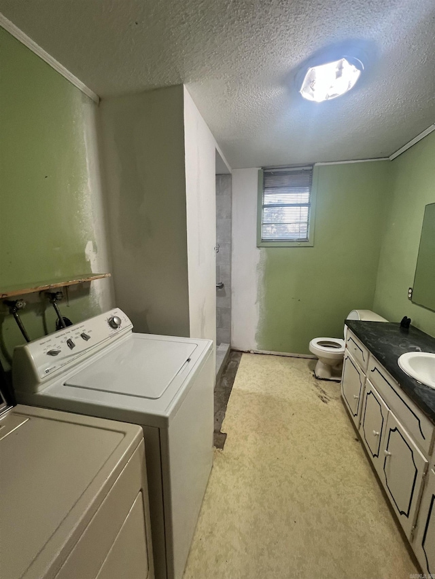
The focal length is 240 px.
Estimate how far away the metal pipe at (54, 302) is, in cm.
121.8
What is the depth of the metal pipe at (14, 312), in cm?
103.6
